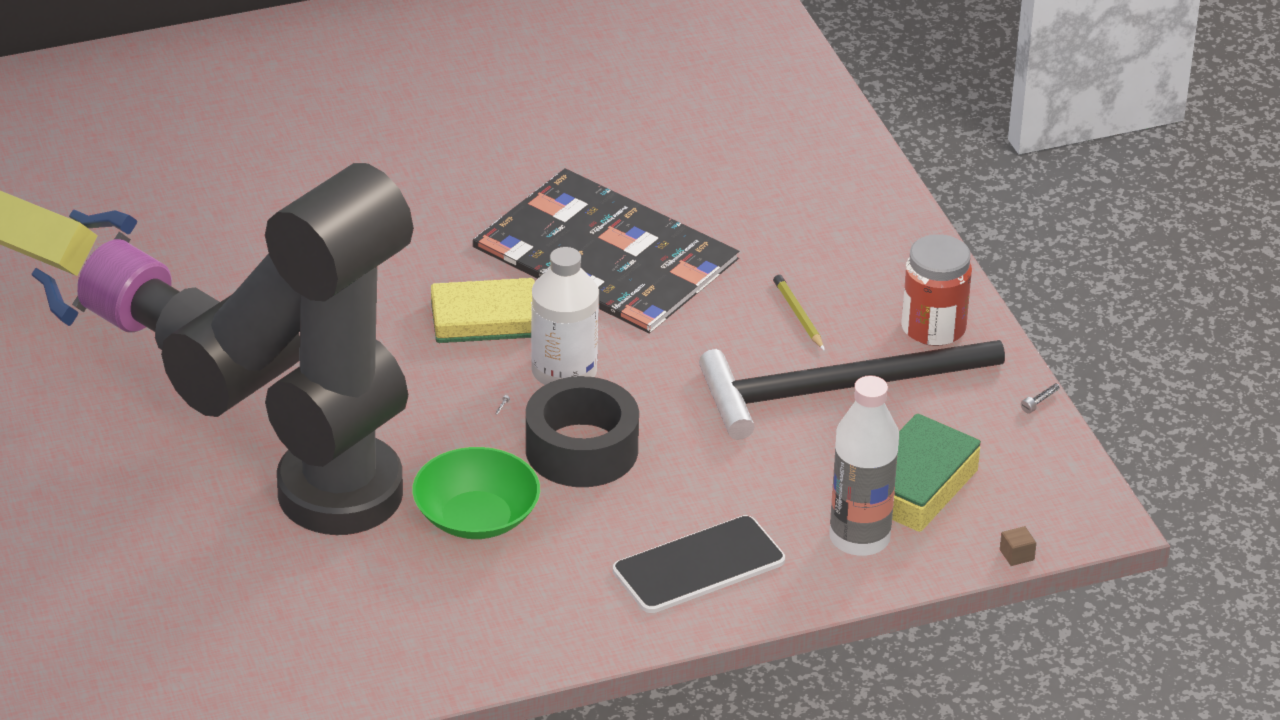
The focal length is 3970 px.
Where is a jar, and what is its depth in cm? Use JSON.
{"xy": [937, 290], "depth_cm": 398.0}
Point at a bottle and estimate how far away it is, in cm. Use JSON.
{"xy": [864, 472], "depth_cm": 372.2}
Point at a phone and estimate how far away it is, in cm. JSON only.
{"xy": [698, 564], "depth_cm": 376.3}
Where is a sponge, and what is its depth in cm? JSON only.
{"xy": [930, 469], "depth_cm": 382.9}
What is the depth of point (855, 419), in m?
3.703
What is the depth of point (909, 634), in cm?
487.4
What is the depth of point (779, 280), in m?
4.094
